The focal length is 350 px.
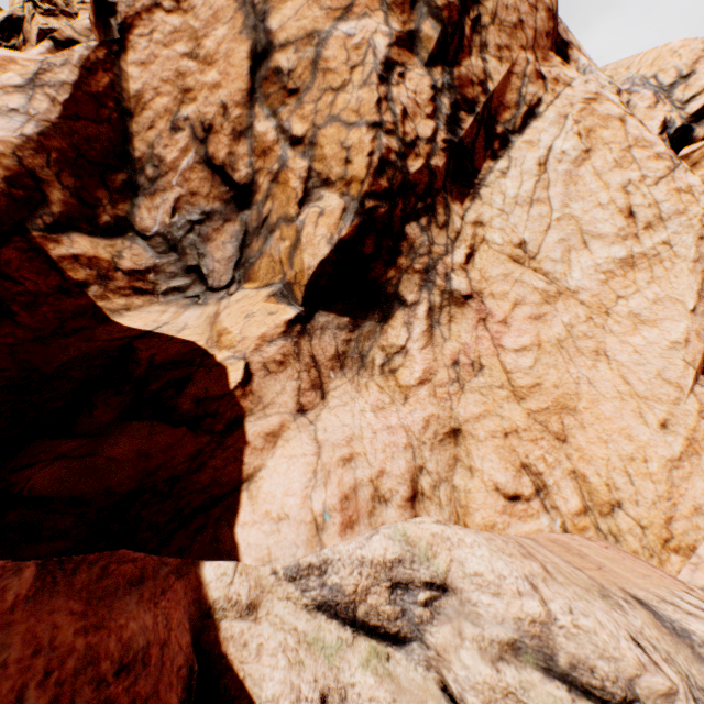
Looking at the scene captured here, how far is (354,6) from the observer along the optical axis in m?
10.9

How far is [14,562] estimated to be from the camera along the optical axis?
12.1 ft

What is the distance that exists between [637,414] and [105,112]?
1972cm

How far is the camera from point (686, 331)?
11.4m

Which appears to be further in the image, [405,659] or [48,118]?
[48,118]

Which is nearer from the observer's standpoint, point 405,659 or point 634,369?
point 405,659

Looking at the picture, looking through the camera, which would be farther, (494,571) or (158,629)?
(494,571)

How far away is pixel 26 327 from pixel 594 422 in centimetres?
1567

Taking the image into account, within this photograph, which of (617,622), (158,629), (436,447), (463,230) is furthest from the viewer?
(463,230)

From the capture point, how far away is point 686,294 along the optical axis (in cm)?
1210

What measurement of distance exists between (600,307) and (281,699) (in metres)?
13.4

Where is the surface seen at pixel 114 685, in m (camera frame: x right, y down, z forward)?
(-2.06, 2.90, 3.06)

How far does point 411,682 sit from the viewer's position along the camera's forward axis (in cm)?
517

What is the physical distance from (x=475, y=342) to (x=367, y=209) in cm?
524

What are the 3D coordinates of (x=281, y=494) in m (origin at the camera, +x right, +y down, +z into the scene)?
(-1.46, 2.93, 7.25)

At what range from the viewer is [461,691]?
4.79 metres

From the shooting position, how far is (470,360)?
35.1 ft

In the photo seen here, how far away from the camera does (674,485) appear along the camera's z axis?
952 cm

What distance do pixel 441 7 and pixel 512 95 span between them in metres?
3.95

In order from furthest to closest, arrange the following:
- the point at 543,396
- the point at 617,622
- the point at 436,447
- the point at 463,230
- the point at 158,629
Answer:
the point at 463,230 > the point at 543,396 > the point at 436,447 > the point at 617,622 > the point at 158,629

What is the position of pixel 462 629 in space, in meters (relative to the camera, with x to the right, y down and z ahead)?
(1.62, 4.07, 5.16)

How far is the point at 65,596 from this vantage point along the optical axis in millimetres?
3396

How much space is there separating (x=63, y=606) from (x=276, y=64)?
14147mm
